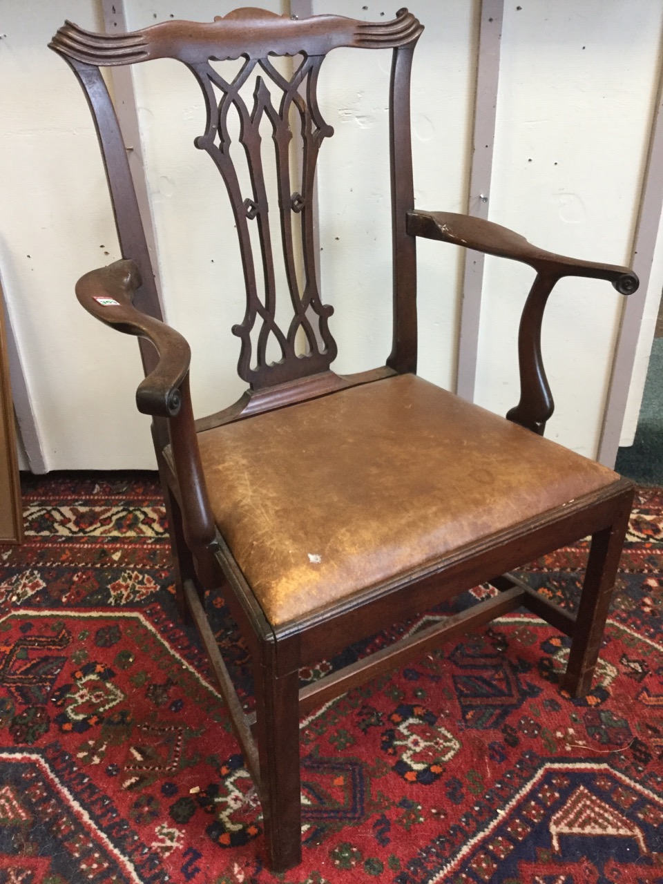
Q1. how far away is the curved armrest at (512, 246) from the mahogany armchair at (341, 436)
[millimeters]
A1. About 315 millimeters

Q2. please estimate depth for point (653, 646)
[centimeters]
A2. About 131.6 centimeters

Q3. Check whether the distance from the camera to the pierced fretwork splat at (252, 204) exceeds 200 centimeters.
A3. No

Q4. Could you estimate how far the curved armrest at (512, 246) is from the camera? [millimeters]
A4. About 1103 millimeters

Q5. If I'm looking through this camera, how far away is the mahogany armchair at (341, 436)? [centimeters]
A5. About 110.3 centimeters

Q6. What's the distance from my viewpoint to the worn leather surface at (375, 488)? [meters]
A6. About 0.997 meters

